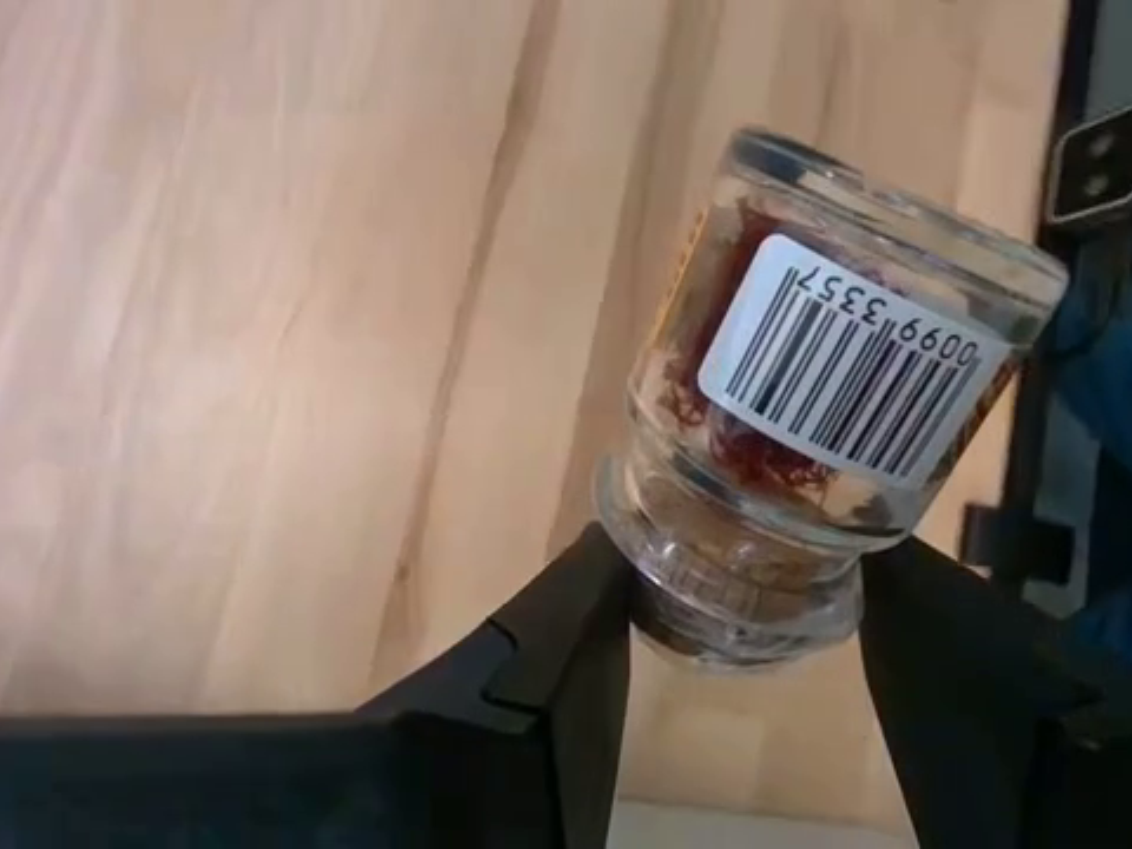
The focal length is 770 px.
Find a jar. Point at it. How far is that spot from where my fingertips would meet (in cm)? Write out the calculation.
Where the fingertips would meet: at (732, 566), depth ≈ 11.0 cm
Jar: at (857, 310), depth ≈ 7.3 cm
Forward = object depth - fingertip depth = 7.3 - 11.0 = -3.7 cm
Right of the fingertips ≈ 0.9 cm
Down from the fingertips ≈ -3.1 cm
Total distance = sqrt(forward^2 + right^2 + down^2) = sqrt((-3.7)^2 + 0.9^2 + (-3.1)^2) = 4.9 cm
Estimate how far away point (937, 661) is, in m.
0.075
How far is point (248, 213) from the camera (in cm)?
23.7
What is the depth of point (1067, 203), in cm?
33.0
